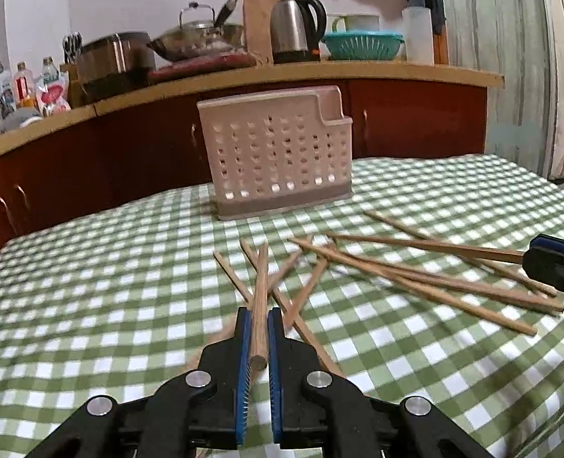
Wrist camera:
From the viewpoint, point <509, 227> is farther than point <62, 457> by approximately eleven inches.
